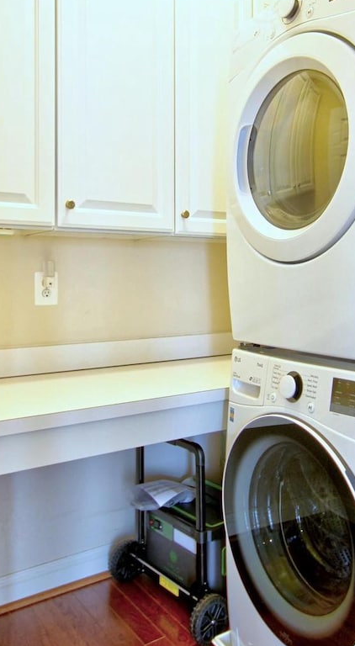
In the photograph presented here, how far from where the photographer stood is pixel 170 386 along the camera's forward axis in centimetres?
165

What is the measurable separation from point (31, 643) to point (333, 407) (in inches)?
49.9

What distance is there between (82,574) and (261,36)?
1.93 m

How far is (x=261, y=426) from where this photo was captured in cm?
135

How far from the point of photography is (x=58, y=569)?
6.44 feet

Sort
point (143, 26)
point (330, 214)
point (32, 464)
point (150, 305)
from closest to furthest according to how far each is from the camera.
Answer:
1. point (330, 214)
2. point (32, 464)
3. point (143, 26)
4. point (150, 305)

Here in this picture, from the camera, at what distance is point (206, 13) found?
71.3 inches

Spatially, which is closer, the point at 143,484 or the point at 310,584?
the point at 310,584

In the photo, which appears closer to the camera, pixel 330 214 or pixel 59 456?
pixel 330 214

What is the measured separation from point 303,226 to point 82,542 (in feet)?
4.80

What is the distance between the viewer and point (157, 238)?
200cm

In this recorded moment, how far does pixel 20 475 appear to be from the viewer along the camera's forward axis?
6.16ft

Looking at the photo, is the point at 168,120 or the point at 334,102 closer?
the point at 334,102

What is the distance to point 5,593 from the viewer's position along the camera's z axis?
6.11 feet

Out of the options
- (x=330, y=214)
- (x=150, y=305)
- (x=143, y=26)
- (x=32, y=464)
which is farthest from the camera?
(x=150, y=305)

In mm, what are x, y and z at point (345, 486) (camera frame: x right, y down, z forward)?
(355, 345, 1105)

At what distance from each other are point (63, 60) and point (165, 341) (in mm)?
1070

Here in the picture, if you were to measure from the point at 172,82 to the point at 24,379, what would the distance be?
1114mm

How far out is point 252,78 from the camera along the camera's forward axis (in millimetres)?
1386

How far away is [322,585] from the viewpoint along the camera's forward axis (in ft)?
4.01

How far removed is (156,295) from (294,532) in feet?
3.59

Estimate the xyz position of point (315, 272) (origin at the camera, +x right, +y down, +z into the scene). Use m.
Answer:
(0.32, -0.12, 1.19)

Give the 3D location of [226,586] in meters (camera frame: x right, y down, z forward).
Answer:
(0.15, 0.82, 1.66)
